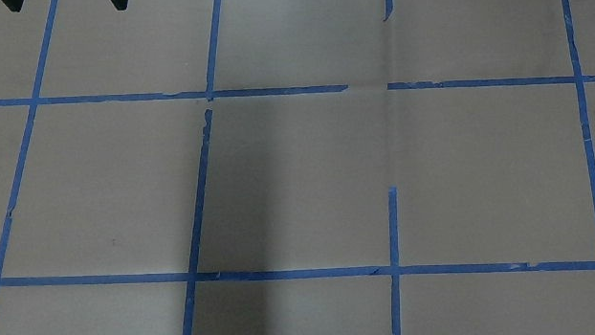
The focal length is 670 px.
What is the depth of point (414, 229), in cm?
80.2
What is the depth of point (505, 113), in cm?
86.1
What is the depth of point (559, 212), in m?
0.802
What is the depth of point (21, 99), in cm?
90.5
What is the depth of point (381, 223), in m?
0.807
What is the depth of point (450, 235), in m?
0.799
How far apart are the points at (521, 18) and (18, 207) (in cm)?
69.8
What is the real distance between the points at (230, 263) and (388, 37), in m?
0.358
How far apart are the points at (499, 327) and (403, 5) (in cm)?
44.2
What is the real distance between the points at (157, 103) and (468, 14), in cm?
43.9
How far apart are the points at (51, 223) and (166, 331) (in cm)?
20.7
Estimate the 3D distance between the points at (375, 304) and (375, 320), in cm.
1.7
